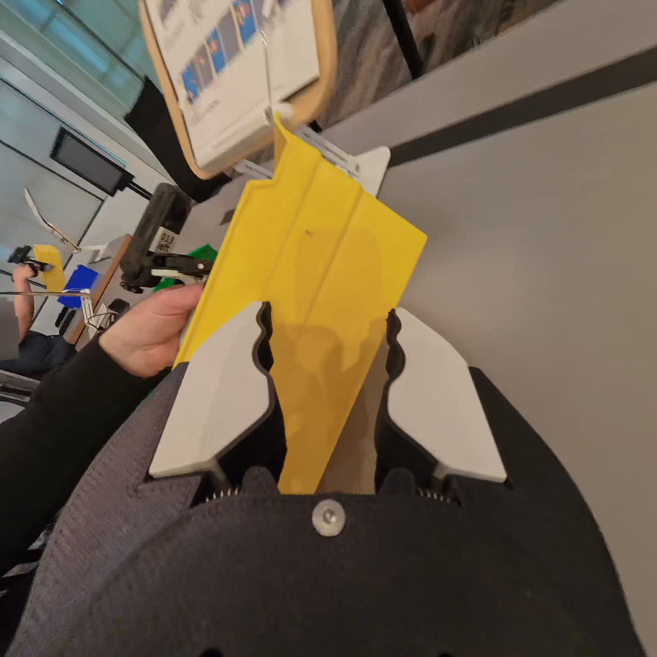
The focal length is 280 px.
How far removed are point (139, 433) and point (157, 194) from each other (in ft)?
1.088

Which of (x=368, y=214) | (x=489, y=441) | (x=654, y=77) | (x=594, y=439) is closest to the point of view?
(x=489, y=441)

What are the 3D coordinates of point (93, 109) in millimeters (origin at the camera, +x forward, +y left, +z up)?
(3877, 3309, 3078)

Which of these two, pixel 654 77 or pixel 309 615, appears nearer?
pixel 309 615

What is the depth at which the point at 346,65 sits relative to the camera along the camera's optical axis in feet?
7.840

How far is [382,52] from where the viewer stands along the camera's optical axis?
82.00 inches

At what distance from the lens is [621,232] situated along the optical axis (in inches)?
8.30

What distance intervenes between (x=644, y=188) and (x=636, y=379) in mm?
152

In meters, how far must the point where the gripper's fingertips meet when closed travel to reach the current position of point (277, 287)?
0.031

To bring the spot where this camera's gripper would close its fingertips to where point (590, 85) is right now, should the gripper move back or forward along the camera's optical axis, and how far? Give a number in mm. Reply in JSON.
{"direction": "forward", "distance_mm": 126}

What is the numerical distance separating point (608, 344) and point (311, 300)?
21.0 centimetres

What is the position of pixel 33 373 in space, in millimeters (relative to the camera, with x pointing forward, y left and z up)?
(1808, 1936, -293)

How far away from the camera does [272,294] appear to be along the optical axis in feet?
0.484

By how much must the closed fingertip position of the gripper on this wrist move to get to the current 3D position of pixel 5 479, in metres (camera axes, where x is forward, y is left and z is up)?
(0.138, 0.331, -0.164)

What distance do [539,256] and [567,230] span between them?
0.029m

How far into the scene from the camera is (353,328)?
160 mm

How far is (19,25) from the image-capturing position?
134.81 inches

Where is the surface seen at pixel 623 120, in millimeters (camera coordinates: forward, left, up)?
(239, -256, 180)

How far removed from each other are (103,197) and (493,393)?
591.5cm

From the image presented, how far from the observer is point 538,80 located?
12.16 inches

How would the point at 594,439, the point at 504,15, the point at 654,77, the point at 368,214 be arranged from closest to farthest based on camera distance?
the point at 368,214 → the point at 594,439 → the point at 654,77 → the point at 504,15

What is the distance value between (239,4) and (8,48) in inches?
224.99

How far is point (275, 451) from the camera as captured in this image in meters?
0.075

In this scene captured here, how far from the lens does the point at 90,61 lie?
13.252 feet

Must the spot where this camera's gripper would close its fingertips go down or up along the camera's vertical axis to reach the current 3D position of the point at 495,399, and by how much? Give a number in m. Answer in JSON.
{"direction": "down", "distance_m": 0.030}

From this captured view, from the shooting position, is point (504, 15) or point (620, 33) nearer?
point (620, 33)

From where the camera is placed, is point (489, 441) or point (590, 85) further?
point (590, 85)
